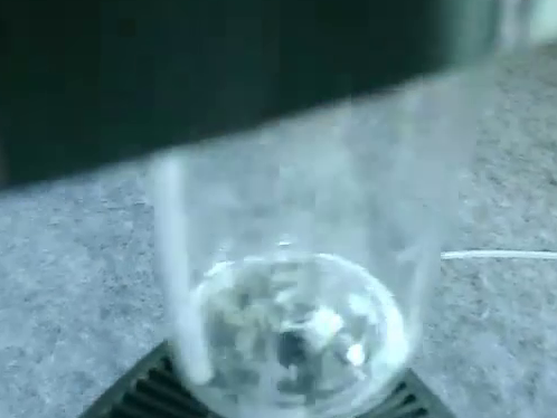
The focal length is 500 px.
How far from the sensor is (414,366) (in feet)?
0.646

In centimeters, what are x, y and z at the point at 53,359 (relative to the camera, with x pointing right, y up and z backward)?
(-8.3, -5.6, -19.5)

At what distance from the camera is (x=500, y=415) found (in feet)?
0.611

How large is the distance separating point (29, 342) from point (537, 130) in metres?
0.273

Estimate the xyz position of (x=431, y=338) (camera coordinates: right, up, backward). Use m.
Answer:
(0.062, -0.053, -0.204)

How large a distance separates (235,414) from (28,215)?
0.180 m

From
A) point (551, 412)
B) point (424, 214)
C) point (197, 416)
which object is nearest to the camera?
point (197, 416)

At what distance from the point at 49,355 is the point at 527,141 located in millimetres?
256

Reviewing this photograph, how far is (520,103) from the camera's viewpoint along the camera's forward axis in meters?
0.296

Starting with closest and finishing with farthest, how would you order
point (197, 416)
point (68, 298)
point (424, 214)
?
point (197, 416) < point (68, 298) < point (424, 214)

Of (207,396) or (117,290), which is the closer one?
(207,396)

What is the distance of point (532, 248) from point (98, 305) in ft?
0.636

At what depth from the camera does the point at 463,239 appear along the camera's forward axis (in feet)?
0.765

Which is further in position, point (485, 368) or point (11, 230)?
point (11, 230)

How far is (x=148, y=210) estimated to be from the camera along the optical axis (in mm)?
236

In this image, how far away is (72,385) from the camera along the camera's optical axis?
0.189m

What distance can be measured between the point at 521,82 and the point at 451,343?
0.623ft

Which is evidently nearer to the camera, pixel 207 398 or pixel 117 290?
pixel 207 398

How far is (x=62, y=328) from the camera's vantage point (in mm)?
202

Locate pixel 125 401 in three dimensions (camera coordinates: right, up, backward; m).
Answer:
(-0.025, -0.032, -0.086)

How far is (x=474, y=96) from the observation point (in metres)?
0.297

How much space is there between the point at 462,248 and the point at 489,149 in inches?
2.83

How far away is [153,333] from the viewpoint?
0.201 meters
